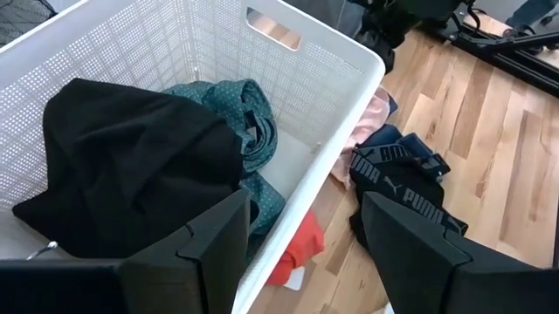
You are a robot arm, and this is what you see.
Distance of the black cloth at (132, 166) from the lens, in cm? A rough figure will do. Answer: Roughly 25cm from the viewpoint.
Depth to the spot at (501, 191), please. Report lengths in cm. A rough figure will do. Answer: I'd estimate 53cm.
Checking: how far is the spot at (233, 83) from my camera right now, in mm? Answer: About 432mm.
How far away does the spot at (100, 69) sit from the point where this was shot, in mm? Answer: 333mm.
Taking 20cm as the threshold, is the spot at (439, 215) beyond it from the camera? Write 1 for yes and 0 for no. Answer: 1
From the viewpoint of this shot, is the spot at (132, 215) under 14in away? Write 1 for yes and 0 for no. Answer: 1
